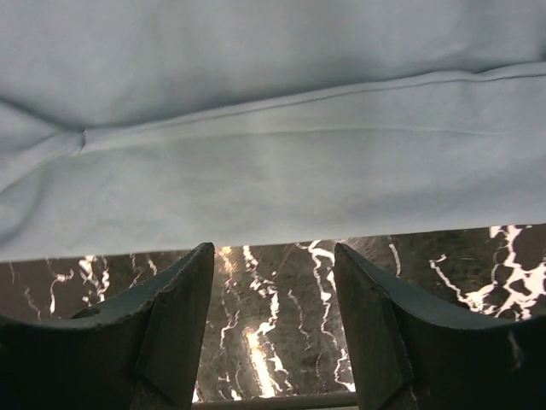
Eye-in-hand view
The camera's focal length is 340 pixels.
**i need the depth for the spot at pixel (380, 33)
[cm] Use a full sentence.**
Seen from the camera, the spot at pixel (380, 33) lies at a depth of 18.2 cm.

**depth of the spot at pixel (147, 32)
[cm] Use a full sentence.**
The spot at pixel (147, 32) appears at a camera distance of 19.2 cm.

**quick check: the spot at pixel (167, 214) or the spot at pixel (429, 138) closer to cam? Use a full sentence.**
Weighing the spot at pixel (167, 214) against the spot at pixel (429, 138) for camera distance, the nearer is the spot at pixel (429, 138).

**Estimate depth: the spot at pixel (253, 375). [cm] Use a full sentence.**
From the viewpoint of this photo, the spot at pixel (253, 375) is 28.9 cm away.

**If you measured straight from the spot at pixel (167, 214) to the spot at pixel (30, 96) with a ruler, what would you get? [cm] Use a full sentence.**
The segment joining the spot at pixel (167, 214) and the spot at pixel (30, 96) has a length of 11.1 cm.

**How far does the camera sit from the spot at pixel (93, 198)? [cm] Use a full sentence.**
From the viewpoint of this photo, the spot at pixel (93, 198) is 22.5 cm away.

